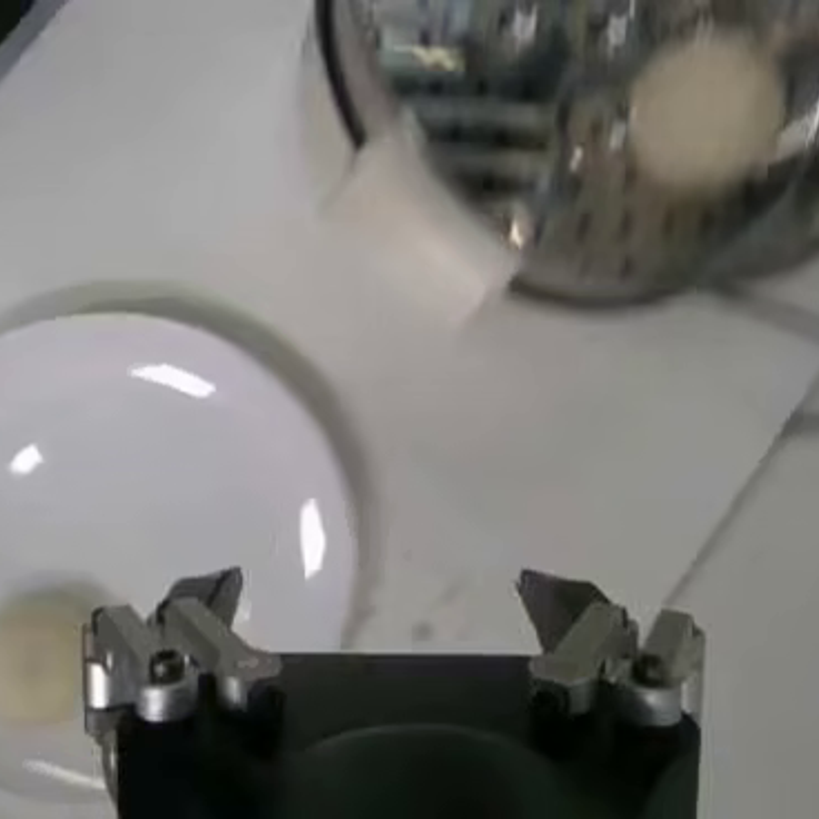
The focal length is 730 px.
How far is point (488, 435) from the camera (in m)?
0.527
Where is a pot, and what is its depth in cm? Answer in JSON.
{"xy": [521, 159], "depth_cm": 36.4}
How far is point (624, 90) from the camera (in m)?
0.370
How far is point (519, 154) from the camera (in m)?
0.364
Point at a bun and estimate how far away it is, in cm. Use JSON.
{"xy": [32, 657], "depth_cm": 46.7}
